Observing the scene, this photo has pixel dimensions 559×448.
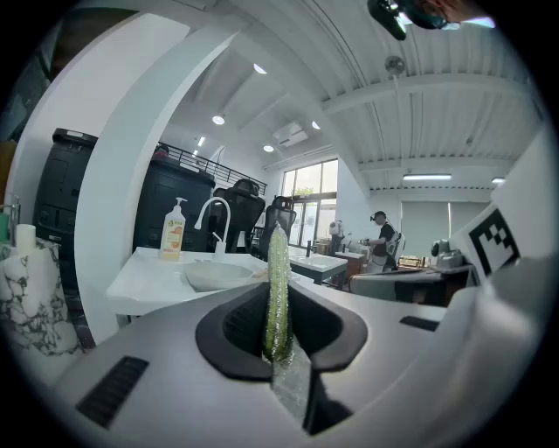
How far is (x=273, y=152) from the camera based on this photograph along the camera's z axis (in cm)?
652.7

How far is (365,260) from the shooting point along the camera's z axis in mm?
2032

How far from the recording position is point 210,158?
5042 millimetres

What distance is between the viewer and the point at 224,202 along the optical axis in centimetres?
68.9

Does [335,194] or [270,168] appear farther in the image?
[270,168]

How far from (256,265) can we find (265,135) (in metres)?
6.108

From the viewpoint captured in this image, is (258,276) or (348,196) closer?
(258,276)

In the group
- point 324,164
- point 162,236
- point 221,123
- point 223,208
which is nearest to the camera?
point 162,236

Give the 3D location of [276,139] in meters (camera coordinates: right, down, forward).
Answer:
(-0.068, -3.721, 5.472)

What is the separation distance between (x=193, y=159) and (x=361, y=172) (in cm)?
600.6

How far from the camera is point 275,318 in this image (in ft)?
0.271

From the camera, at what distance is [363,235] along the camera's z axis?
398.2cm

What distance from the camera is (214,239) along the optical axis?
1086 millimetres

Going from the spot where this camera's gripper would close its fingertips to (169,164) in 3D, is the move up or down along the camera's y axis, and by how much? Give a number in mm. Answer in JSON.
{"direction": "up", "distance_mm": 379}

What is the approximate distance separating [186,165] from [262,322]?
89.5 cm

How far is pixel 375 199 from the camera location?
3939 millimetres

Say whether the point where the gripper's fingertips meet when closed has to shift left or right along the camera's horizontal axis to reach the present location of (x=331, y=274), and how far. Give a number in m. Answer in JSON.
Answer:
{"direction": "right", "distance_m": 0.448}

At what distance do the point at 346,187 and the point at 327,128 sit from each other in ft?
11.193

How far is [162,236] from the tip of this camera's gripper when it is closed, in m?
0.651

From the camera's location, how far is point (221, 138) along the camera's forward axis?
4.875m

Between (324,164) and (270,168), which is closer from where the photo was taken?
(324,164)

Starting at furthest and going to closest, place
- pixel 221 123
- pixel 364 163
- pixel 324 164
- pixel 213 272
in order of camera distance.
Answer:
pixel 324 164 > pixel 221 123 > pixel 364 163 > pixel 213 272

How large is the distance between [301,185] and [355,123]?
4.619 meters

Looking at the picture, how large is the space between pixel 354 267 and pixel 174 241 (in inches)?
91.39

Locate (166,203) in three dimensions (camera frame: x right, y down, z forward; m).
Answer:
(-0.661, -0.103, 0.642)

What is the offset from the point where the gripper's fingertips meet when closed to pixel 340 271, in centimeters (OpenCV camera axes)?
(61.8, 45.8, 109.5)

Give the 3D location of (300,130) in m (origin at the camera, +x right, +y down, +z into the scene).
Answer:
(0.866, -3.535, 4.550)
